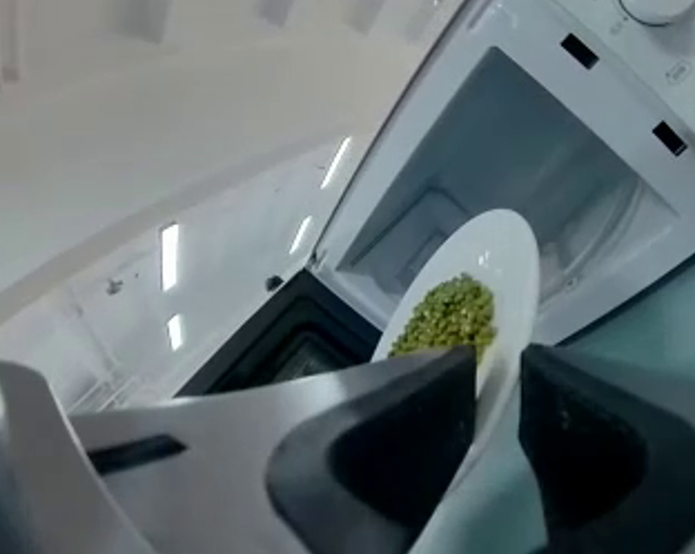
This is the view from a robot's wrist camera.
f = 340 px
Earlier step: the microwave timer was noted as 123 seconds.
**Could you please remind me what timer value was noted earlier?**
The timer value noted earlier was 123 seconds.

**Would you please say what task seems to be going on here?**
The robot seems to be moving a plate of food into or out of a microwave.

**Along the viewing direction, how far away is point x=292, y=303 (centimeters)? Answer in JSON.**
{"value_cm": 37.0}

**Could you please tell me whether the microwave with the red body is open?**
It's open, but it's white, not red.

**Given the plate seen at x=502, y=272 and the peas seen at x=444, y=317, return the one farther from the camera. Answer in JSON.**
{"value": "peas"}

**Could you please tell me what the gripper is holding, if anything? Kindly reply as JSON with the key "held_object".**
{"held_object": "white plate with green food on it"}

